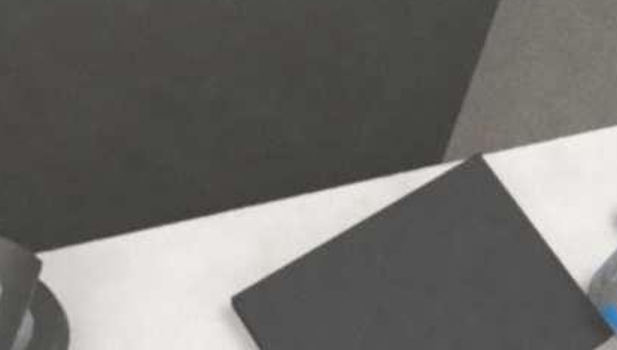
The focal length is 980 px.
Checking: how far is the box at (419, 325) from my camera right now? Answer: approx. 76 centimetres
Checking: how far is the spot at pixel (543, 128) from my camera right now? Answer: approx. 181 centimetres
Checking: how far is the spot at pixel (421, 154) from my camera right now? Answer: approx. 156 centimetres
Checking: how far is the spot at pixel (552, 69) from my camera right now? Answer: approx. 187 centimetres
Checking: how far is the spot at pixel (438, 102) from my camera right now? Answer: approx. 140 centimetres
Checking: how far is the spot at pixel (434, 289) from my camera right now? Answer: approx. 78 centimetres
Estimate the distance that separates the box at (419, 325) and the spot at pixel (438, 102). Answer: approx. 69 centimetres
